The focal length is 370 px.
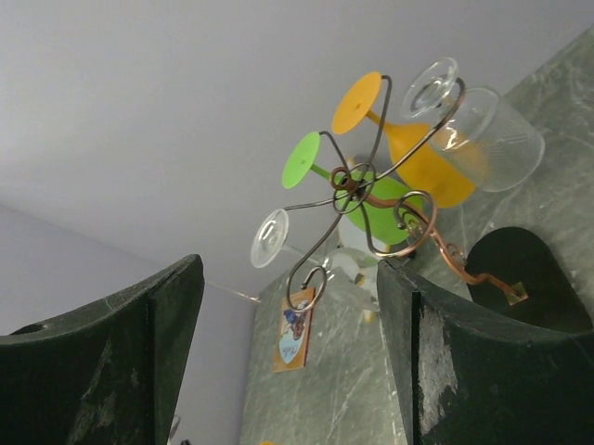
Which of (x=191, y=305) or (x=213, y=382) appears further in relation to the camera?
(x=213, y=382)

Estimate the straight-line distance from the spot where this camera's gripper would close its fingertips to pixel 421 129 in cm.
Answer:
30.8

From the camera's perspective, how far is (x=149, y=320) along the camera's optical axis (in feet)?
0.326

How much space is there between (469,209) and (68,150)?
0.826 meters

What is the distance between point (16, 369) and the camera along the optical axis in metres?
0.054

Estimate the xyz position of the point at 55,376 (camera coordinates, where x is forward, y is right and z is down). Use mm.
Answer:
(62, -43, 27)

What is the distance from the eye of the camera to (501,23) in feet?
1.959

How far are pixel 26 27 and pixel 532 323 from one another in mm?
885

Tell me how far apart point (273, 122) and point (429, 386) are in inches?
27.51

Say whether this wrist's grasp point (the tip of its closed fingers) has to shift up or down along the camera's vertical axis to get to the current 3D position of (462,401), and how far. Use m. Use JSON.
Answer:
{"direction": "down", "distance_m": 0.019}

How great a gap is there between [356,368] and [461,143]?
519 mm

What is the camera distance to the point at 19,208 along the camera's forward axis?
2.988 ft

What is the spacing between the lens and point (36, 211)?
0.919m

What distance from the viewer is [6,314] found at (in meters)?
0.785

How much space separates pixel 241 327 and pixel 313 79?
0.783 m

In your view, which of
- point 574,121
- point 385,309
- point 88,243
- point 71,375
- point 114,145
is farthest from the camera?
point 88,243

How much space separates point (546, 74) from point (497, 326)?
0.728 meters

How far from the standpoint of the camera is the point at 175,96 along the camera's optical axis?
2.288ft

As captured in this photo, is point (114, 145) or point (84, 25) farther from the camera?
point (114, 145)

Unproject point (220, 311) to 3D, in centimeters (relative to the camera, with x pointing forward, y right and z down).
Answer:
(112.0, -25.7, 28.0)

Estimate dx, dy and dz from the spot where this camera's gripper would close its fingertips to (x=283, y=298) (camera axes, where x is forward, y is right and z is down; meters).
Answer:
(0.889, -0.055, 0.205)

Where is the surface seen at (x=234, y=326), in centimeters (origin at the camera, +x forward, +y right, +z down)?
(112.0, -21.4, 32.9)

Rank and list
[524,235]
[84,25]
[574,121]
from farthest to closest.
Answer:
[84,25] > [574,121] > [524,235]

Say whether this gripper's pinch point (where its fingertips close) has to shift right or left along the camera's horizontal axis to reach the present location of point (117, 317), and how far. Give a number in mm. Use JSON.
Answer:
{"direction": "left", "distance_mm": 41}

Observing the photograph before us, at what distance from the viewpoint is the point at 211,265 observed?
1086mm

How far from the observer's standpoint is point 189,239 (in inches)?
39.47
